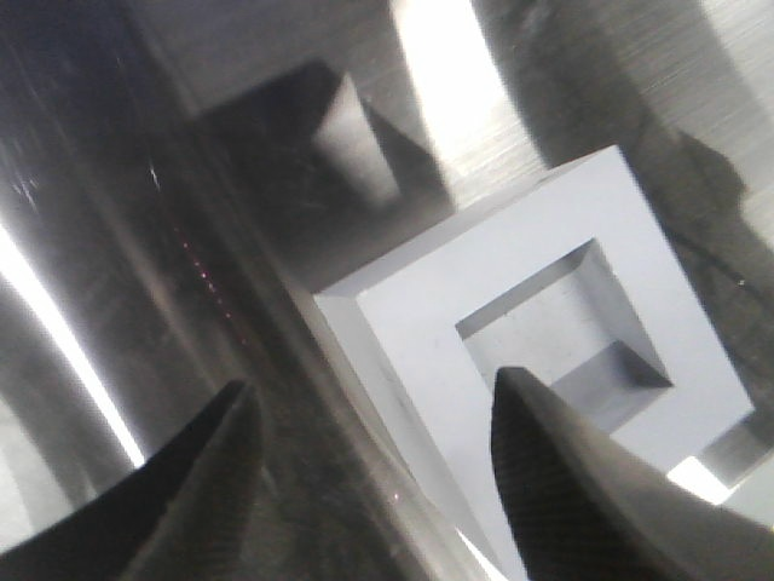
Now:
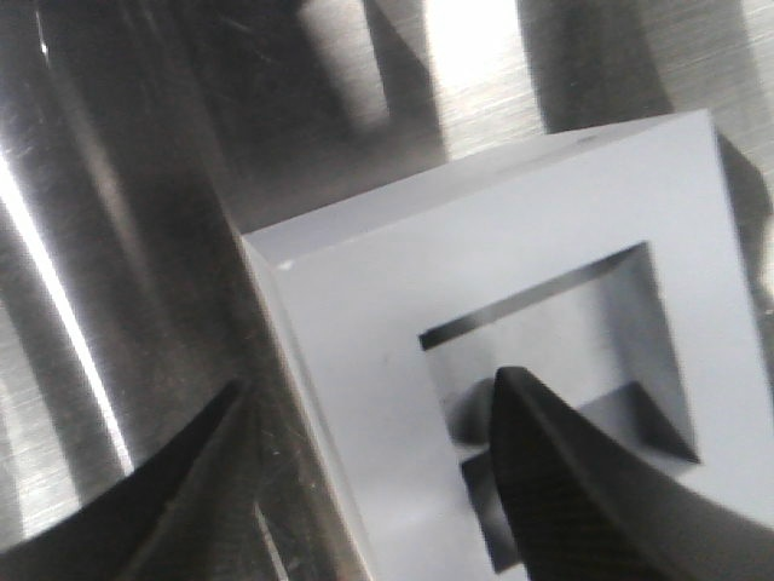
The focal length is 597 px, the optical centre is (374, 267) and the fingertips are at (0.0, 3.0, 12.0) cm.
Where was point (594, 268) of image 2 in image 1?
[567, 263]
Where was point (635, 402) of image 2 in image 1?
[621, 354]
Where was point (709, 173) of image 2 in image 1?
[629, 185]
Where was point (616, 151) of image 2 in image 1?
[563, 183]
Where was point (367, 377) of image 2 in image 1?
[426, 358]
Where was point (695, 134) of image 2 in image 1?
[612, 163]
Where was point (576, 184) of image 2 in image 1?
[541, 209]
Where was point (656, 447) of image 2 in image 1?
[642, 384]
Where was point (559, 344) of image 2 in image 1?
[556, 323]
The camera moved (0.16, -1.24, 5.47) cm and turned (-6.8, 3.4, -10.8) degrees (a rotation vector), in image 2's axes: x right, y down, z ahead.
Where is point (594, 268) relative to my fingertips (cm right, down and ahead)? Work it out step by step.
Match in image 1: (567, 263)
Lens distortion: small
Corrected for the turn = (567, 263) rotated by (6.8, -3.4, 10.8) degrees = (533, 225)
Parallax in x = 533 − 594 = -61 px
Pixels from centre = 533 − 374 = 159 px
Depth = (focal length × move right − pixels from centre × move ahead) ÷ parallax = (597 × 0.16 − 159 × 5.47) ÷ (-61) = (95.52 − 869.73) ÷ (-61) = -774.21 ÷ (-61) = 12.7 cm
Right of the camera = (x − centre x) × depth ÷ focal length = (594 − 374) × 12.7 ÷ 597 = 4.7 cm
Down from the camera = (y − centre y) × depth ÷ focal length = (268 − 267) × 12.7 ÷ 597 = 0.0 cm
From the fingertips = (right, down, depth) − fingertips = (4.7, 0.0, 12.7) − (0.0, 3.0, 12.0) = (4.7, -3.0, 0.7) cm
Between the fingers? no
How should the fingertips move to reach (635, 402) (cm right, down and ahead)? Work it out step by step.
Match in image 1: (621, 354)
Lens distortion: small
Corrected for the turn = (621, 354) rotated by (6.8, -3.4, 10.8) degrees = (564, 322)
Parallax in y = 322 − 402 = -80 px
Pixels from centre = 322 − 267 = 55 px
Depth = (focal length × move down − pixels from centre × move ahead) ÷ parallax = (597 × (-1.24) − 55 × 5.47) ÷ (-80) = (-740.28 − 300.85) ÷ (-80) = -1041.13 ÷ (-80) = 13.0 cm
Right of the camera = (x − centre x) × depth ÷ focal length = (635 − 374) × 13.0 ÷ 597 = 5.7 cm
Down from the camera = (y − centre y) × depth ÷ focal length = (402 − 267) × 13.0 ÷ 597 = 2.9 cm
From the fingertips = (right, down, depth) − fingertips = (5.7, 2.9, 13.0) − (0.0, 3.0, 12.0) = (5.7, -0.1, 1.0) cm
Between the fingers? no
